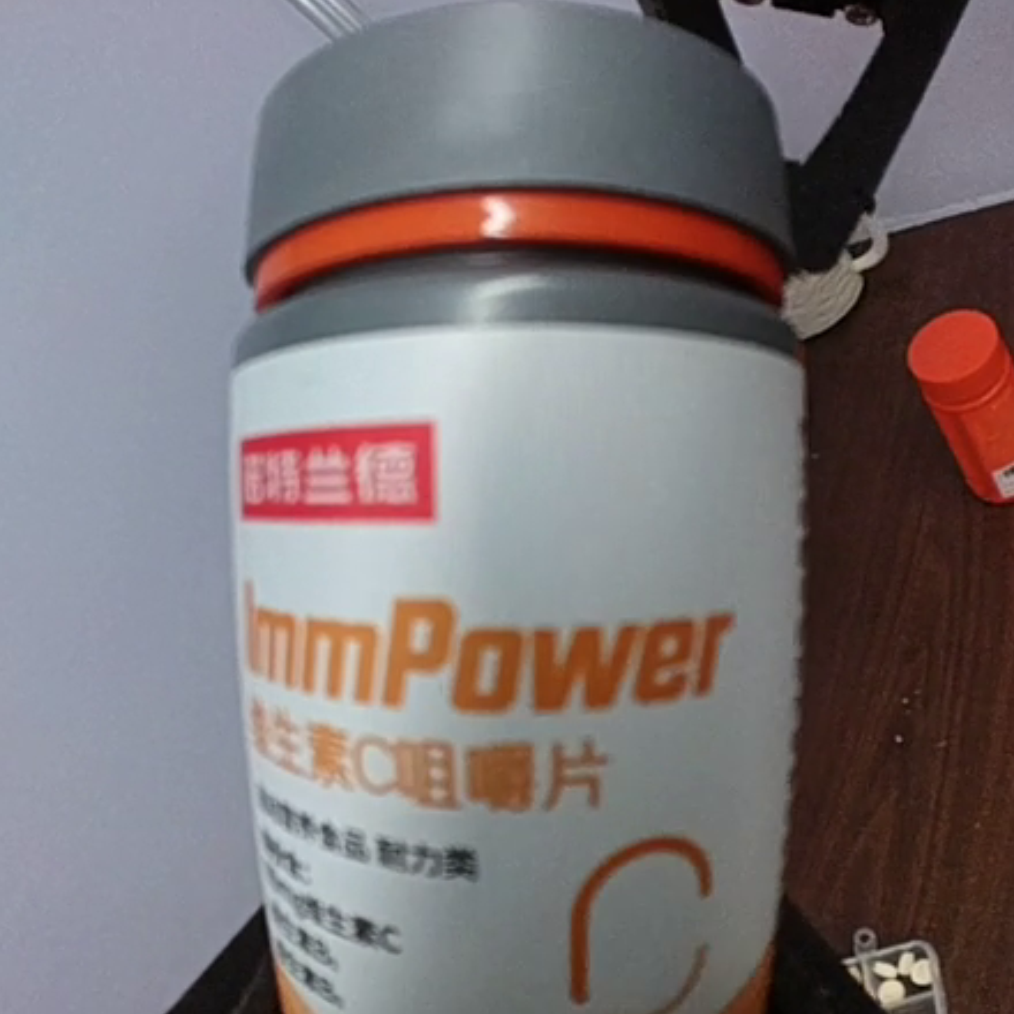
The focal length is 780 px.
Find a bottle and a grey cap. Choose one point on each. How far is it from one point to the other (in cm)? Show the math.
Bottle: at (521, 388), depth ≈ 4.6 cm
Grey cap: at (480, 95), depth ≈ 4.8 cm
Difference across the image ≈ 2.2 cm
Depth difference = 4.8 - 4.6 = 0.2 cm
Straight-line distance = √(difference across the image² + depth difference²) = √(2.2² + 0.2²) = 2.2 cm
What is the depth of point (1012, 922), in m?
0.27
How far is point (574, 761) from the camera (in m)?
0.05
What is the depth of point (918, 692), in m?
0.37
